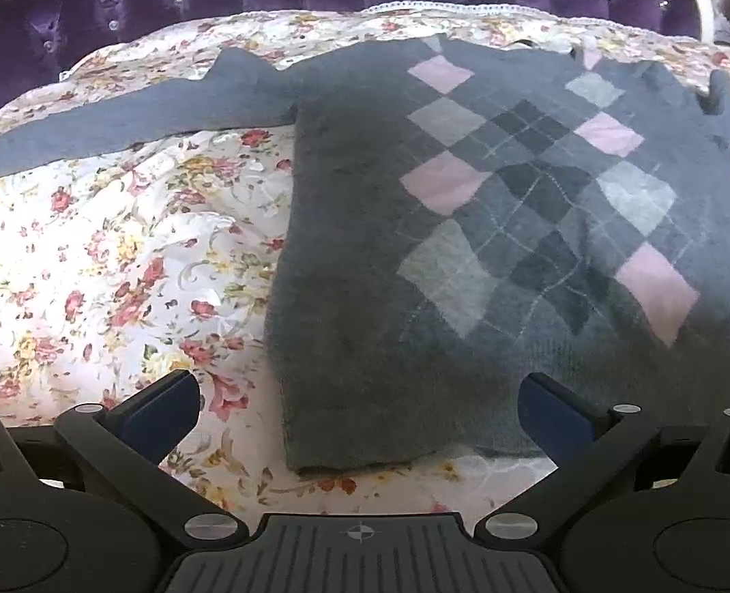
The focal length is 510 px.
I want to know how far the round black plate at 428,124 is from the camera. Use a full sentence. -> I can't tell, because I don't see any round black plate.
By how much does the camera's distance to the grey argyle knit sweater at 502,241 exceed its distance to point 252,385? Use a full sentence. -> Depth-wise, the grey argyle knit sweater at 502,241 exceeds point 252,385 by 1.9 inches.
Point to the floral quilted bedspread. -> 106,269
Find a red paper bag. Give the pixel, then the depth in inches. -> No red paper bag in view, so I can't say.
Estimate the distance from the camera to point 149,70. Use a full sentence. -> The distance from the camera to point 149,70 comes out to 20.3 inches.
